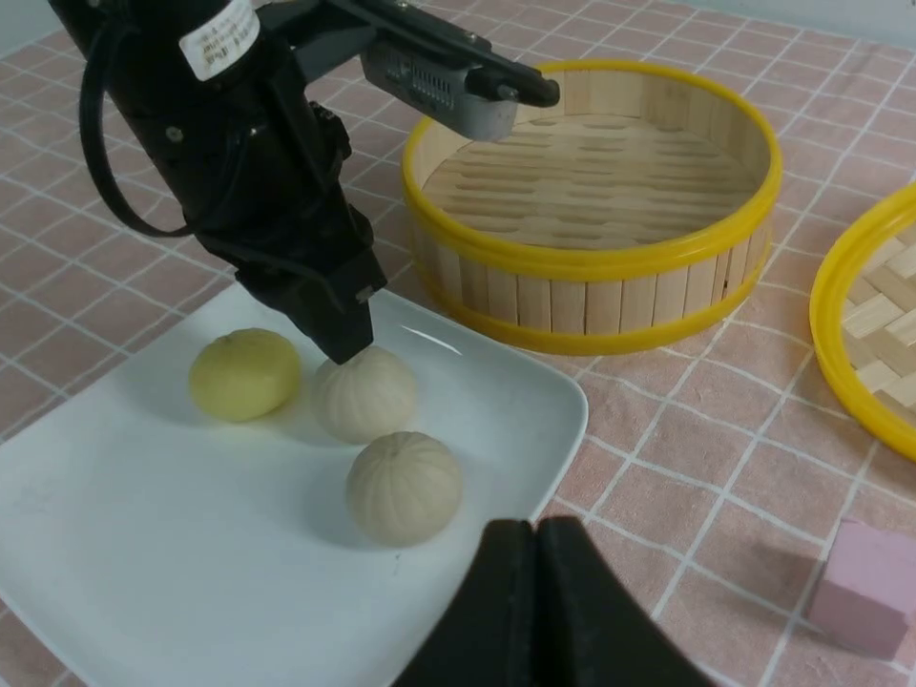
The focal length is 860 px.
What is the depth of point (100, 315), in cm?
53.8
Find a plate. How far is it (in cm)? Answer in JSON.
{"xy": [161, 540], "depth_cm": 40.4}
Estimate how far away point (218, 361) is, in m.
0.435
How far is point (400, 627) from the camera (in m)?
0.363
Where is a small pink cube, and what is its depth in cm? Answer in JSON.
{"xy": [870, 588], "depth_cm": 32.7}
